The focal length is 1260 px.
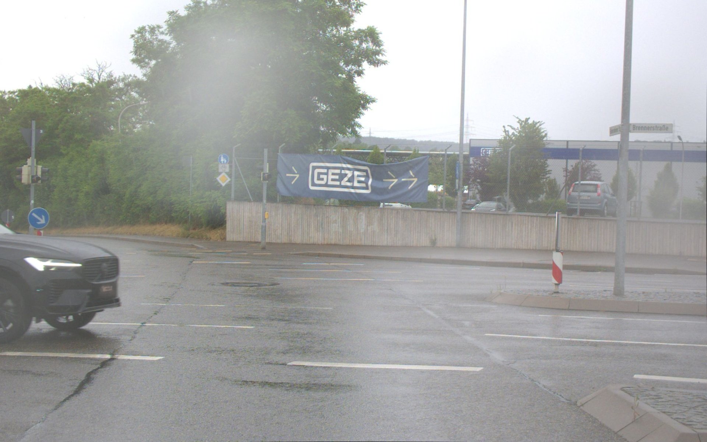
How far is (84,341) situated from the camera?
45.1ft

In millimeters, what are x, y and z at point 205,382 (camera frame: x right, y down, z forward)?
(-1228, 1389, 10621)

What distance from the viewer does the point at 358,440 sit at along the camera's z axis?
8.07 m

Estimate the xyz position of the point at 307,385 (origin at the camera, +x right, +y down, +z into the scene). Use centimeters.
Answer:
(-37, 142, 1065)

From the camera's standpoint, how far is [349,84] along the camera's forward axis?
156ft

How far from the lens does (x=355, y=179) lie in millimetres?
43060

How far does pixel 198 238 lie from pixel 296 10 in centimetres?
1060

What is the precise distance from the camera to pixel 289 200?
4527 centimetres

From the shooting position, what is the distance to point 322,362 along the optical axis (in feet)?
39.9

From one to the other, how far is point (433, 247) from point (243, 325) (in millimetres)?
24895

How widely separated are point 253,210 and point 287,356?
112 feet

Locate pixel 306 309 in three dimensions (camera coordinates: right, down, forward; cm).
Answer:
(-65, 133, 1832)

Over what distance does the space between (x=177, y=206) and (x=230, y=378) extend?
51.8 m

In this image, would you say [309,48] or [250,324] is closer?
[250,324]

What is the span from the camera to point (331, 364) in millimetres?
11883

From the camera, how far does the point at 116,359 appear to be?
12.2 metres

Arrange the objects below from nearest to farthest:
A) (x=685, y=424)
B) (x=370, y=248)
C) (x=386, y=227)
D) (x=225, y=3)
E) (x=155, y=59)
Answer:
(x=685, y=424) → (x=370, y=248) → (x=386, y=227) → (x=225, y=3) → (x=155, y=59)

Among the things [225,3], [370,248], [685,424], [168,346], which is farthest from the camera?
[225,3]

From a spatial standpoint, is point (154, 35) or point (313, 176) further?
point (154, 35)

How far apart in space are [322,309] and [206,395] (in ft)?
28.0

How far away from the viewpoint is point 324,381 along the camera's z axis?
35.5 ft

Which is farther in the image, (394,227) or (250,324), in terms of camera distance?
(394,227)

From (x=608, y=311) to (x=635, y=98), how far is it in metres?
3.51
